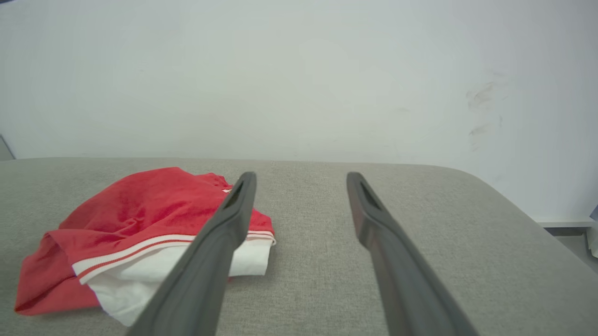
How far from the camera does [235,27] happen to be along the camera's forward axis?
506 millimetres

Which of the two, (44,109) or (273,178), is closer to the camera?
(273,178)

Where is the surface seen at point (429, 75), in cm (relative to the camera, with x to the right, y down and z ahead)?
(31.2, -21.3, 53.1)

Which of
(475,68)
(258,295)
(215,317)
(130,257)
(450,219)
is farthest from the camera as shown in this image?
(475,68)

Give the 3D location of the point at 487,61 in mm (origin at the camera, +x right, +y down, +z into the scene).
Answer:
(440, -241, 510)

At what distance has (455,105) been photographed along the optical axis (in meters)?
0.558

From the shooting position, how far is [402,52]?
1.682 feet

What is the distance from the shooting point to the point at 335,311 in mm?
196

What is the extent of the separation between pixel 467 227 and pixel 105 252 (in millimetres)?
397

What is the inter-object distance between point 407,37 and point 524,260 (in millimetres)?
469

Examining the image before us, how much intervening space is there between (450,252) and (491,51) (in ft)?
1.681

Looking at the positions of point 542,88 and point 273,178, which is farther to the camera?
point 542,88

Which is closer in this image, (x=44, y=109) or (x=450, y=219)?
(x=450, y=219)

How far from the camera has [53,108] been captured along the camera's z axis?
0.608 meters

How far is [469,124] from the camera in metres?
0.578

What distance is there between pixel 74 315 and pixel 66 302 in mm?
22

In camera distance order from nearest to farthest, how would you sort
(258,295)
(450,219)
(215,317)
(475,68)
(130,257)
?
(215,317)
(130,257)
(258,295)
(450,219)
(475,68)

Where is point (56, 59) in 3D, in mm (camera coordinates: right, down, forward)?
(-619, -274, 547)

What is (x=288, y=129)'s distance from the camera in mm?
604

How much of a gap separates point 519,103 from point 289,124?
58.3cm

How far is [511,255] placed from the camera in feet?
0.835

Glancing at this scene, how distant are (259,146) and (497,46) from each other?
2.023 feet

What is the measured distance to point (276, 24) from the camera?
1.644 feet
